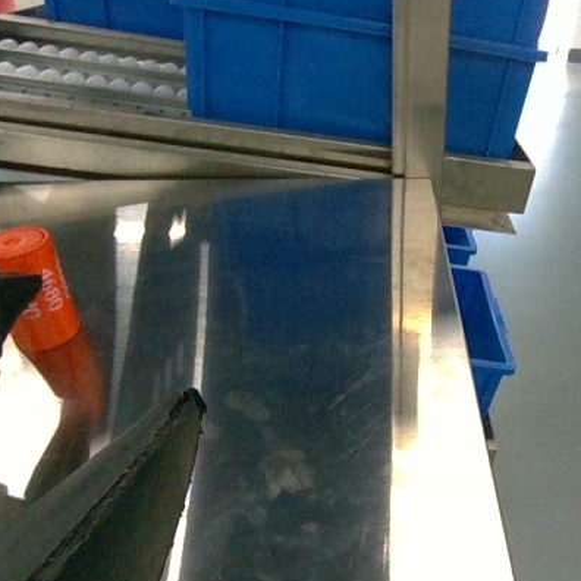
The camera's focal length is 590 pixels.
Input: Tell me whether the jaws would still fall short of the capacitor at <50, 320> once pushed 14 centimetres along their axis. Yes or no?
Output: Yes
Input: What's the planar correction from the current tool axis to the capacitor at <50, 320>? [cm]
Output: left: 26.0, down: 17.9
